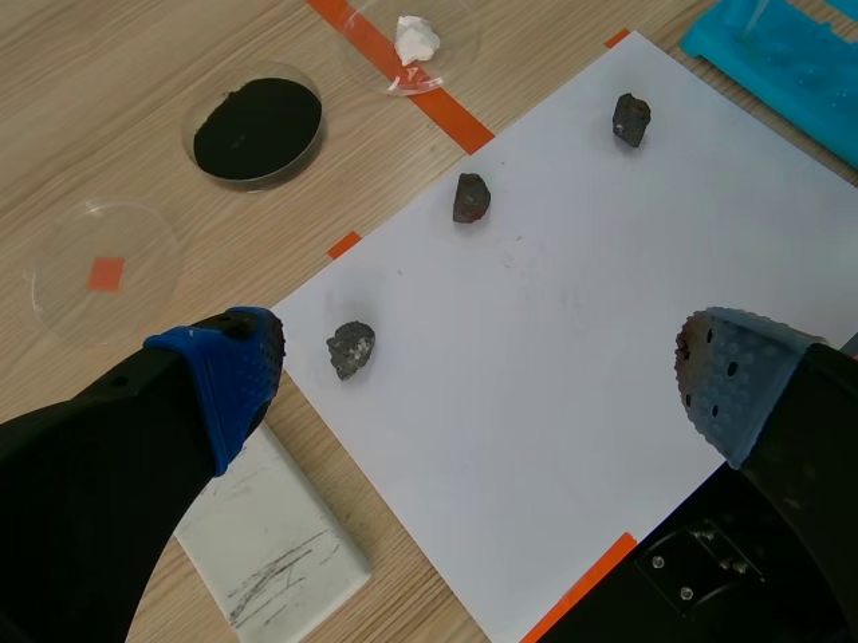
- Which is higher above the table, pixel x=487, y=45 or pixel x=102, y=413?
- Pixel x=102, y=413
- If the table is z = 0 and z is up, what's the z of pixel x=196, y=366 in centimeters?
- 18.2 cm
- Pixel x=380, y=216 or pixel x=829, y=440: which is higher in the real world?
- Pixel x=829, y=440
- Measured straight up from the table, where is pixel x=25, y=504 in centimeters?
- 20.5 cm
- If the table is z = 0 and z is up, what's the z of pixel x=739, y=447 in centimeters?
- 16.1 cm
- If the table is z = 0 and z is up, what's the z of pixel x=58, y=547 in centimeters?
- 19.9 cm
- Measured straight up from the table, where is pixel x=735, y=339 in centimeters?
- 16.8 cm
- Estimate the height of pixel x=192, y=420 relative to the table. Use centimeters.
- 17.8 cm
